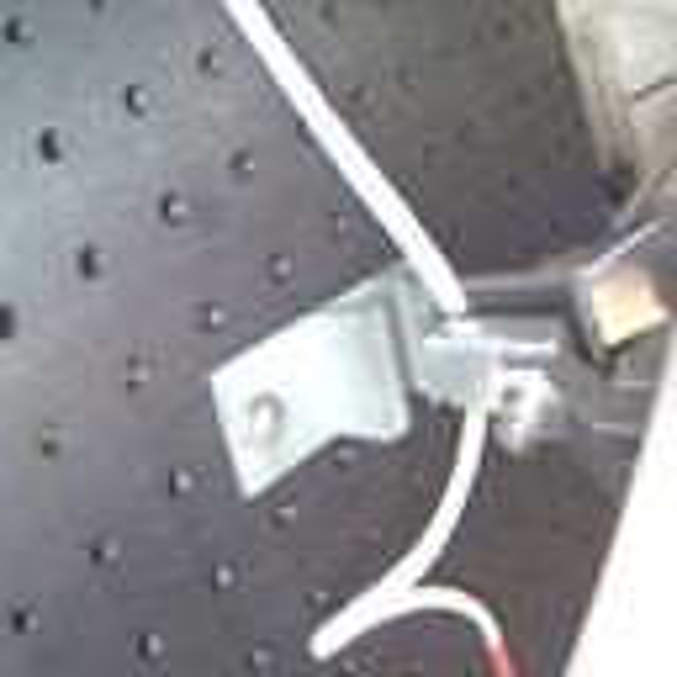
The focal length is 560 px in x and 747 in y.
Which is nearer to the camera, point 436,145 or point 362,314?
point 362,314

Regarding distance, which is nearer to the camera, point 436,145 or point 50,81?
point 50,81

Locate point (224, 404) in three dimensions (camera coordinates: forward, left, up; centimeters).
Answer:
(14.9, 3.0, -1.2)

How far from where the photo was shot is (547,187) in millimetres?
247

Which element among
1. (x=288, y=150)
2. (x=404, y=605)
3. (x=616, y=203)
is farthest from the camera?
(x=616, y=203)

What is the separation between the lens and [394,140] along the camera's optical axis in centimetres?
18.9

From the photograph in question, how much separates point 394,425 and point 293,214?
55 mm

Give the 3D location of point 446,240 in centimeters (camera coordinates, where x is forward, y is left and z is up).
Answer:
(20.8, -4.2, 2.9)

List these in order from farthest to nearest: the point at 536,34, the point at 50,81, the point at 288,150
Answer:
the point at 536,34, the point at 288,150, the point at 50,81

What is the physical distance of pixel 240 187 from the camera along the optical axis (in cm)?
15.4

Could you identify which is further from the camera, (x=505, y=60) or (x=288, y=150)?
(x=505, y=60)

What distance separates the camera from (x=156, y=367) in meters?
0.139

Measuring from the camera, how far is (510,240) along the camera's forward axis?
0.749 feet

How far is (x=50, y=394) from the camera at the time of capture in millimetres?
123

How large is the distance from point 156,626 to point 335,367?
0.242 ft

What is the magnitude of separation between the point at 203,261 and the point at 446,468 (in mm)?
107

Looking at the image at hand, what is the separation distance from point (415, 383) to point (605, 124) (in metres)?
0.519

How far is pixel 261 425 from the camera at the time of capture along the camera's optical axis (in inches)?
5.82

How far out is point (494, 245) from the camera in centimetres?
22.2

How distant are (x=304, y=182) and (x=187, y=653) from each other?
10.8 centimetres

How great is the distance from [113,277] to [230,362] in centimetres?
3.6

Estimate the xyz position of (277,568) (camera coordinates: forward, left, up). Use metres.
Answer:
(0.160, 0.017, -0.050)

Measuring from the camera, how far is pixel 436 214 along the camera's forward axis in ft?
0.660
